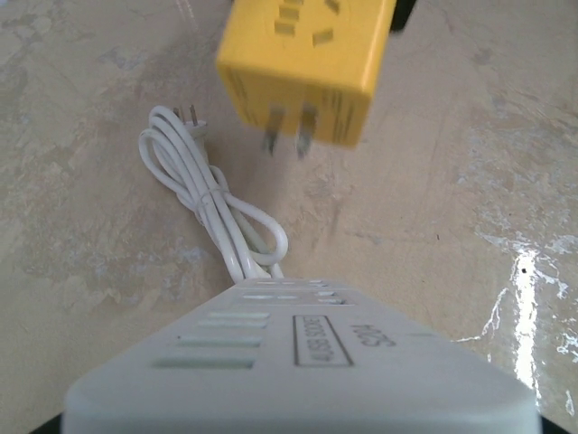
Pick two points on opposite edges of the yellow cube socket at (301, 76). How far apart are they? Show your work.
True size ≈ 5.7 cm
Opposite edges: (220, 76), (377, 76)
Size in the image = 377 - 220 = 157 px
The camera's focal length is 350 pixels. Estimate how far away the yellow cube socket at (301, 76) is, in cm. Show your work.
Depth = focal length * true size / size in the image = 350 * 5.7 / 157 = 12.7 cm
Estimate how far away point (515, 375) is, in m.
0.197
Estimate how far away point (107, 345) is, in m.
0.234
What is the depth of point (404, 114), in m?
0.298
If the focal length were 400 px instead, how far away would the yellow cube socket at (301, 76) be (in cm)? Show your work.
Depth = focal length * true size / size in the image = 400 * 5.7 / 157 = 14.5 cm
